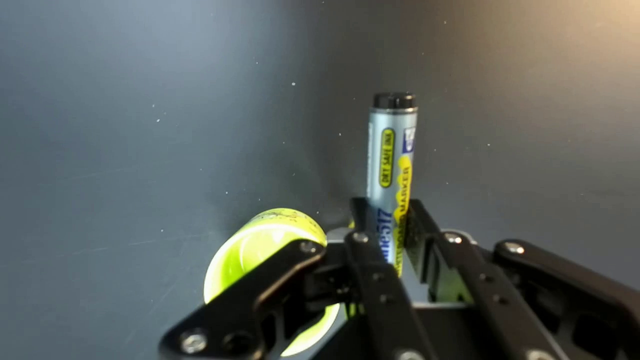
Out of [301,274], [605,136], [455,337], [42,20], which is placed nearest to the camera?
[455,337]

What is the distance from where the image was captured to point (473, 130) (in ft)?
1.077

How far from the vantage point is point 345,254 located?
124 millimetres

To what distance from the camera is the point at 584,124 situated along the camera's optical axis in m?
0.333

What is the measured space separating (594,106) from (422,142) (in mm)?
162

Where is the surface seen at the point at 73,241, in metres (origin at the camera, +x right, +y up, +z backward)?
(-0.213, -0.051, -0.315)

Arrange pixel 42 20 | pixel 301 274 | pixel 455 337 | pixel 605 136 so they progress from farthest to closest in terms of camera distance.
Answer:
pixel 605 136 → pixel 42 20 → pixel 301 274 → pixel 455 337

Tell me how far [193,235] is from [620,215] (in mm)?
389

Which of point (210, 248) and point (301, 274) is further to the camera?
point (210, 248)

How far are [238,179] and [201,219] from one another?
4.7 cm

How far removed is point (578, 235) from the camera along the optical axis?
1.109 feet

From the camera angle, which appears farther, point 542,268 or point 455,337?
point 542,268

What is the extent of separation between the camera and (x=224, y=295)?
97 mm

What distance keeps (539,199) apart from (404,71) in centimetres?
16.9

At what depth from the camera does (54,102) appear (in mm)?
308

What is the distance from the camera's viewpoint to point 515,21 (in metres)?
0.326

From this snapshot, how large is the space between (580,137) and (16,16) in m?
0.498

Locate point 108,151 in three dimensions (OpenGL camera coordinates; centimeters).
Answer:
(-18.2, 2.6, -31.3)

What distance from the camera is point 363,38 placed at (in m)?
0.319

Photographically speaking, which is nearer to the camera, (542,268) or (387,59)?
(542,268)

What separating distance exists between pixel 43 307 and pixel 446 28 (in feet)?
1.396

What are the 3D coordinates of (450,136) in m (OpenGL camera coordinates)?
(0.115, 0.041, -0.327)

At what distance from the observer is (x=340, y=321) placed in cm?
33.0
